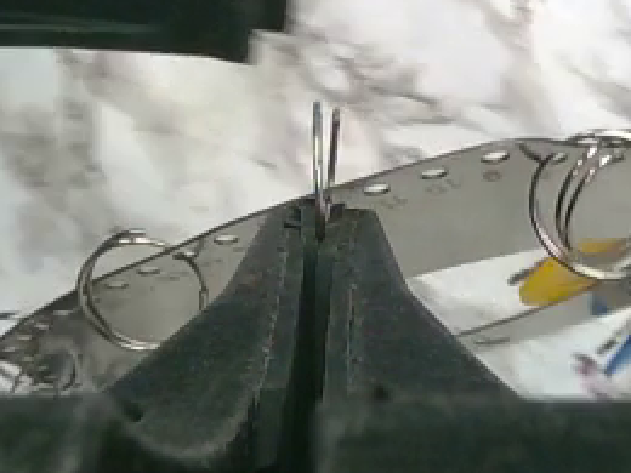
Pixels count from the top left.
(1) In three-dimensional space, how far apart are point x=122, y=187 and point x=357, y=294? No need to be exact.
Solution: 0.34 meters
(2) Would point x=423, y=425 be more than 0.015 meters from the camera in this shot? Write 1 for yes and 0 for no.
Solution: 1
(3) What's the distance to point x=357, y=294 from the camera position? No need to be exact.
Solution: 0.11 meters
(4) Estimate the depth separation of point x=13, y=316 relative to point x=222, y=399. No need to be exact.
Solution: 0.33 meters
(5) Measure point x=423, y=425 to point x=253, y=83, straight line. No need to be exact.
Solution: 0.41 meters
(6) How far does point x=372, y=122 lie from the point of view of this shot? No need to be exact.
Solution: 0.43 meters
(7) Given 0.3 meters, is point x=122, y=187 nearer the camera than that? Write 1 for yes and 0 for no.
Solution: 0
